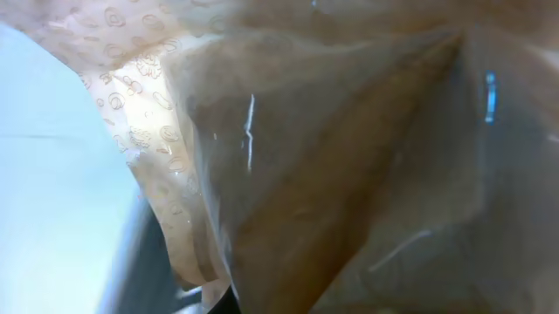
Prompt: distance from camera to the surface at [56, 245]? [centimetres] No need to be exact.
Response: The camera depth at the surface at [56, 245] is 24 centimetres.

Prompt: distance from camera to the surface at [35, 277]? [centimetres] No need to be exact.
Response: The camera depth at the surface at [35, 277] is 23 centimetres.

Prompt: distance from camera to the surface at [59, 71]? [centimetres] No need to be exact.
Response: The camera depth at the surface at [59, 71] is 22 centimetres.

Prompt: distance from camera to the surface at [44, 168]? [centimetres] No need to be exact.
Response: The camera depth at the surface at [44, 168] is 23 centimetres.

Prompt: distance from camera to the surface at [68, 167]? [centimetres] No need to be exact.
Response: The camera depth at the surface at [68, 167] is 23 centimetres.

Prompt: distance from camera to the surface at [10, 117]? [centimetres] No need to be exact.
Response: The camera depth at the surface at [10, 117] is 21 centimetres.

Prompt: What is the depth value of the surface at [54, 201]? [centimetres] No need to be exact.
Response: Measured from the camera, the surface at [54, 201] is 23 centimetres away.

